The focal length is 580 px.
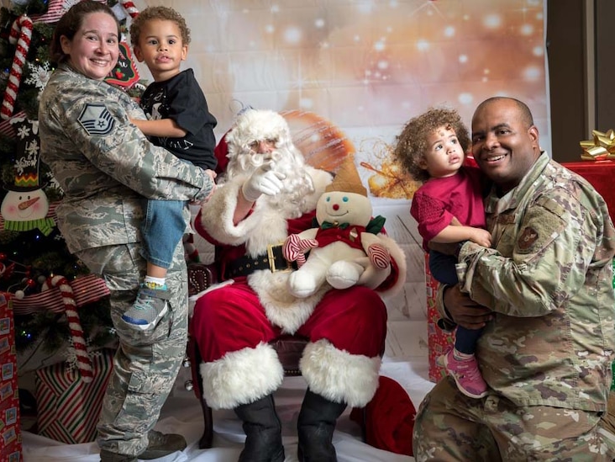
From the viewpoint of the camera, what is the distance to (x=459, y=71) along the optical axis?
3228 millimetres

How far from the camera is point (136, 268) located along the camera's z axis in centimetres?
190

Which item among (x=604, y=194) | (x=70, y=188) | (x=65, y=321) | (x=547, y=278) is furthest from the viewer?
(x=65, y=321)

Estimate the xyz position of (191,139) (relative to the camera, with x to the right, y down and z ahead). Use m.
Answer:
(-0.42, -0.33, 2.08)

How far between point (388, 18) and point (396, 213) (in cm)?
110

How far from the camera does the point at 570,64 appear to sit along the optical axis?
351 centimetres

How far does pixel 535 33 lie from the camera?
10.4ft

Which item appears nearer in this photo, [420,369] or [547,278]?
[547,278]

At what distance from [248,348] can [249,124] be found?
1003mm

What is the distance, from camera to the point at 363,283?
2341 millimetres

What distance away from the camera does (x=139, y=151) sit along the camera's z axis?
1.78m

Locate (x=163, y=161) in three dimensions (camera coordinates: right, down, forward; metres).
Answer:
(-0.45, -0.22, 1.83)

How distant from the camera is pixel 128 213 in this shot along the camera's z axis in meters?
1.87

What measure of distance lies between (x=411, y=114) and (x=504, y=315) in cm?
183

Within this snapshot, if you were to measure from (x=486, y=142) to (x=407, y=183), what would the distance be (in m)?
1.63

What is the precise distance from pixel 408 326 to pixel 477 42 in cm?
165

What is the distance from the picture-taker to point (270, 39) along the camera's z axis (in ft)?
10.8

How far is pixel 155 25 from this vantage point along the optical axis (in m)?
2.08

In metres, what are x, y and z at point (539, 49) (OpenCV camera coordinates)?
(1.28, -1.00, 3.17)

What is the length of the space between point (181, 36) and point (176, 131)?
400 millimetres

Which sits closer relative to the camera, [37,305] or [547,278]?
[547,278]

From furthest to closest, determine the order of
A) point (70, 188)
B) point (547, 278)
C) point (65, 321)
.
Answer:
point (65, 321) → point (70, 188) → point (547, 278)
